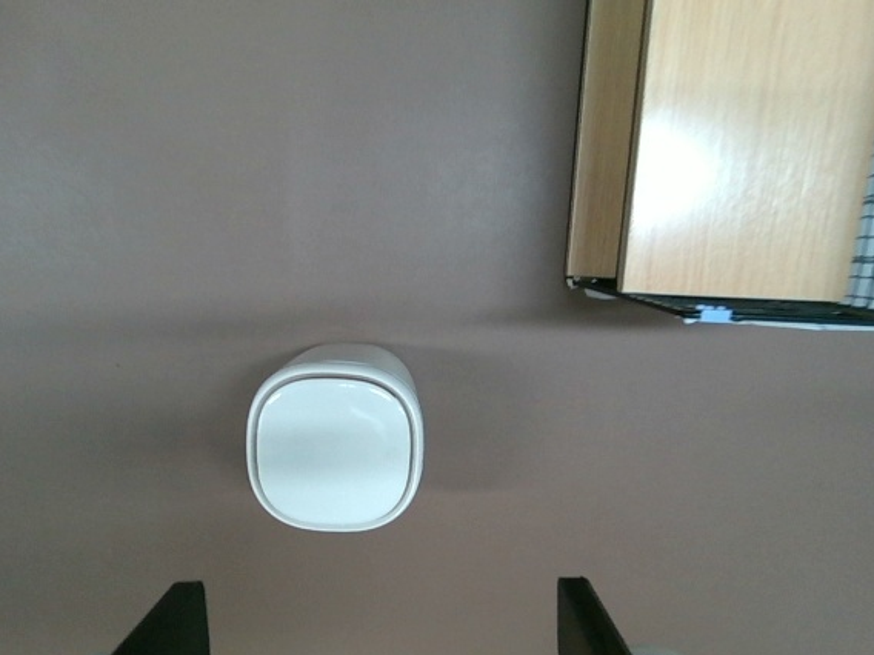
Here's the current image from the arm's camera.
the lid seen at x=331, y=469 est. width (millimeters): 119
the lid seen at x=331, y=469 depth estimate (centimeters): 44.7
